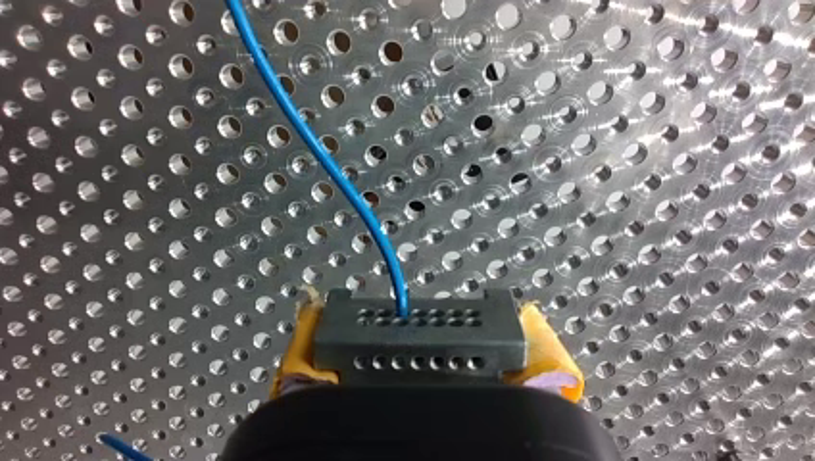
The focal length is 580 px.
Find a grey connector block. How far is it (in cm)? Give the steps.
Pixel: (456, 344)
Endpoints: (316, 337), (523, 337)
Size in pixels = 523 - 316 = 207 px
Actual size: about 4.0 cm
Depth = focal length * actual size / size in pixels = 580 * 4.0 / 207 = 11.2 cm
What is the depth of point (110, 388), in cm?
29.5
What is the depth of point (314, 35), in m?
0.218
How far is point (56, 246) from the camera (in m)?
0.263
